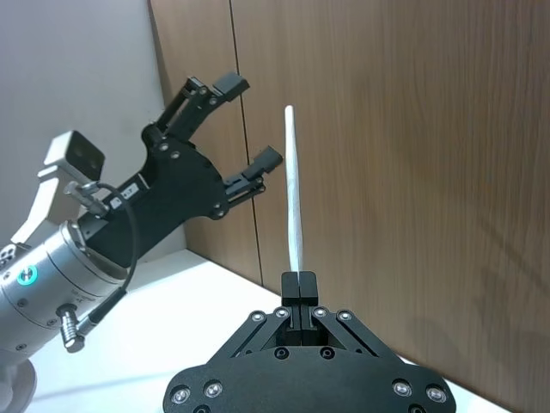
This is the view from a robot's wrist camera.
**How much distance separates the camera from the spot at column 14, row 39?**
~651 mm

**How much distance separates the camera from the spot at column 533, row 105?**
~278 mm

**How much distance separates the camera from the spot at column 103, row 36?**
~737 mm

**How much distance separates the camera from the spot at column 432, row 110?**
~344 mm

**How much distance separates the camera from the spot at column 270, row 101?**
~530 mm

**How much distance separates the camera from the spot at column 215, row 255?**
~807 mm

